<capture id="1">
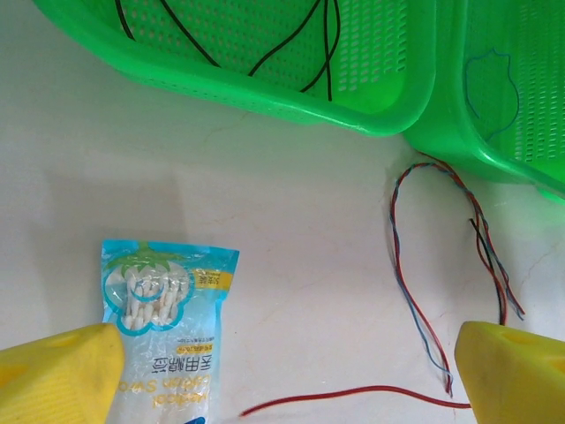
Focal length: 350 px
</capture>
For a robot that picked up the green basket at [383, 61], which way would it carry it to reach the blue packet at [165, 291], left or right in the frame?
left
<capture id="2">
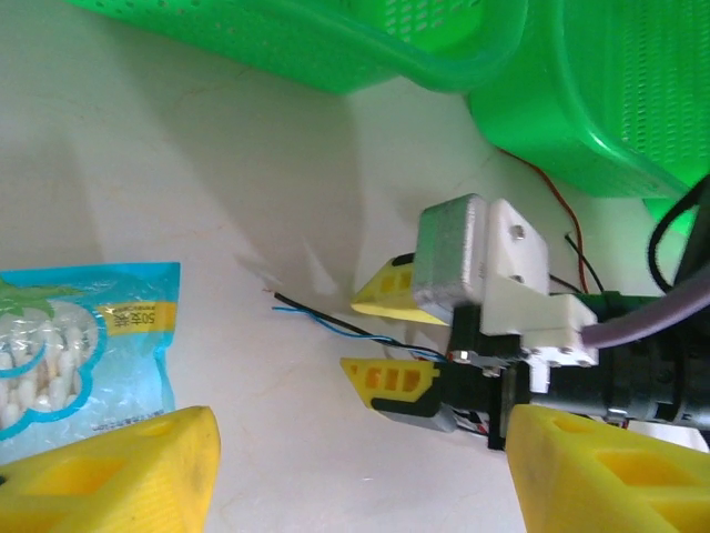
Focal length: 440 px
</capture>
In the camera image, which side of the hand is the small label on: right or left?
left
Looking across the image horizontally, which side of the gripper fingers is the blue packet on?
left
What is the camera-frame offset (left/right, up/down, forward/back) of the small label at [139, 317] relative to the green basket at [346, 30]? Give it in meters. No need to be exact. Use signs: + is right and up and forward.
[-0.09, -0.11, +0.03]
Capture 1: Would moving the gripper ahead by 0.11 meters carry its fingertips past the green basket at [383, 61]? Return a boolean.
False
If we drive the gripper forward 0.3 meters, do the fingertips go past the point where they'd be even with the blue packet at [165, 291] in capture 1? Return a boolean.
True
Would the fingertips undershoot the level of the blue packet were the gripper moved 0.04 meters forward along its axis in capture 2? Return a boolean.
True
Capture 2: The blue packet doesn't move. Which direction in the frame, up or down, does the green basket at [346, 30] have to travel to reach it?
down
